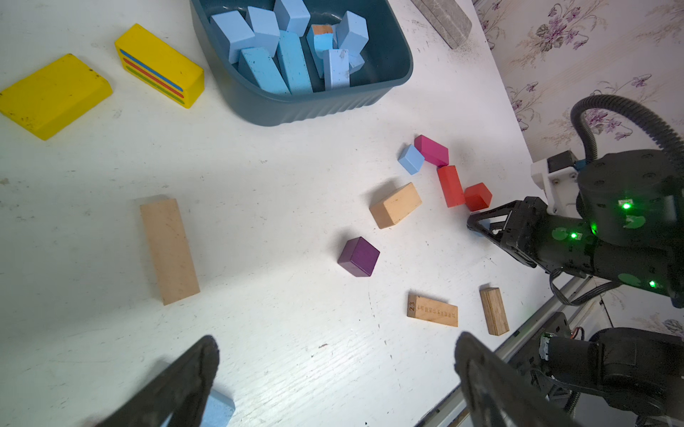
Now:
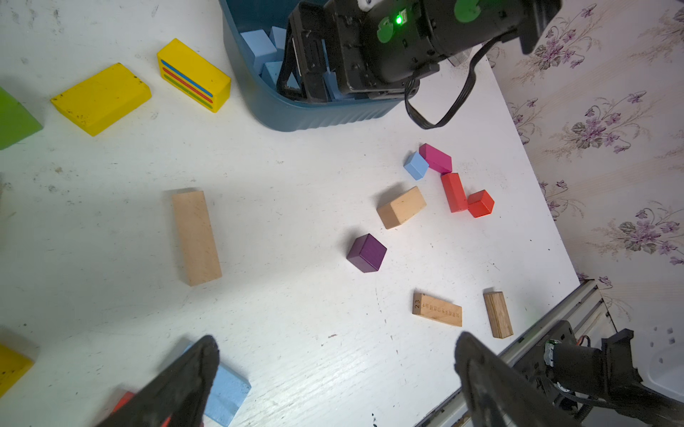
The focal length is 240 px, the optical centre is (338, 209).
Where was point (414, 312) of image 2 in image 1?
[408, 314]
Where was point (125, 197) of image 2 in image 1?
[86, 209]
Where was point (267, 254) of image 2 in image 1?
[251, 263]
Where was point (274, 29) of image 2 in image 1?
[250, 9]
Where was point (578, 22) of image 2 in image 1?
[583, 0]
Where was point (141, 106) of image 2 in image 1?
[101, 104]
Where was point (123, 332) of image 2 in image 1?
[90, 359]
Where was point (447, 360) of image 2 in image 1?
[444, 361]
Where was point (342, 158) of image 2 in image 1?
[332, 154]
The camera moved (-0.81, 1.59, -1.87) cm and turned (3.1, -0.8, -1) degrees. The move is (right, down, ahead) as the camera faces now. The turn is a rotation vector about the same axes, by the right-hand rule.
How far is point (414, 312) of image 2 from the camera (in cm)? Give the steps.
Match in image 1: (408, 314)
Lens distortion: small, but non-square pixels can throw off triangulation
Depth by eye ~ 30.4 cm
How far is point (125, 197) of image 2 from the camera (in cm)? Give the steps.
Match in image 1: (86, 209)
Lens distortion: small
With the camera's turn undone = (86, 209) rotated by (-3.1, 0.8, 1) degrees = (93, 218)
Parallax in x = 93 - 125 = -32 px
Pixels from centre = 93 - 338 = -245 px
Depth = (focal length * move right - pixels from centre * move ahead) / parallax = (240 * (-0.81) - (-245) * (-1.87)) / (-32) = (-194.4 - 458.15) / (-32) = -652.55 / (-32) = 20.4 cm
